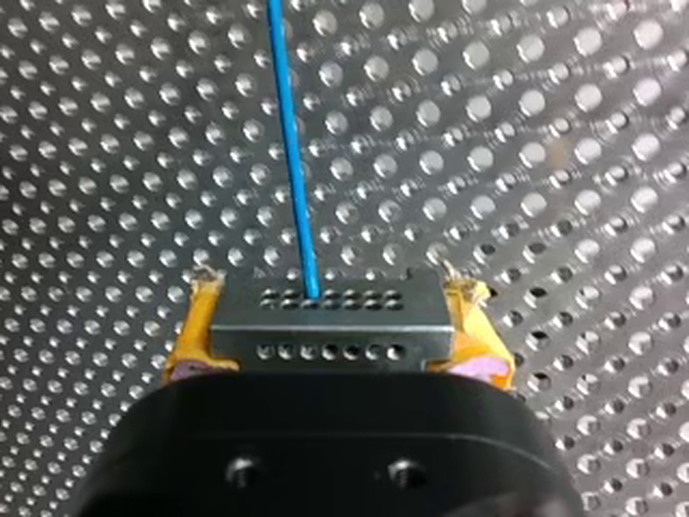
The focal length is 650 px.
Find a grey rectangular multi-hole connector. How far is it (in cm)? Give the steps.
Location: (377, 322)
Edges: (214, 319), (448, 319)
Apparent size = 448 − 214 = 234 px
Real size ≈ 4.0 cm
Distance from the camera = focal length × real size / apparent size = 650 × 4.0 / 234 = 11.1 cm
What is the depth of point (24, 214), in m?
0.360
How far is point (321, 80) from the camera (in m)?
0.278
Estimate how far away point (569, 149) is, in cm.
25.2
